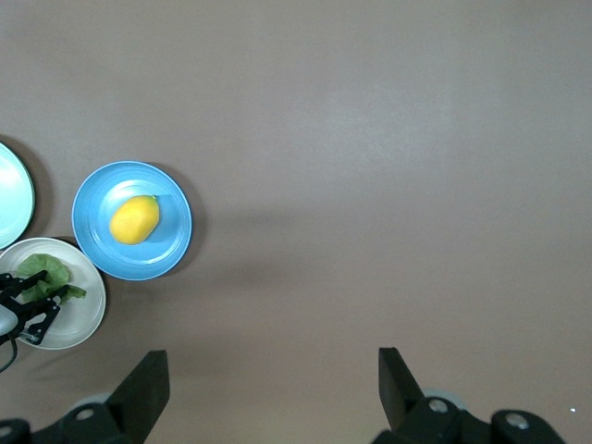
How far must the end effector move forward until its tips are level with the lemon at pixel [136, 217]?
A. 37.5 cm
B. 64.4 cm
A. 37.5 cm
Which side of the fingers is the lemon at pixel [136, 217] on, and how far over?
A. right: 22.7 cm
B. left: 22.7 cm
B. left: 22.7 cm
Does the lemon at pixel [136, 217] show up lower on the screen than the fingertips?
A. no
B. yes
A. no
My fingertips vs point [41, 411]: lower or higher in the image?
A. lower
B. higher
B. higher
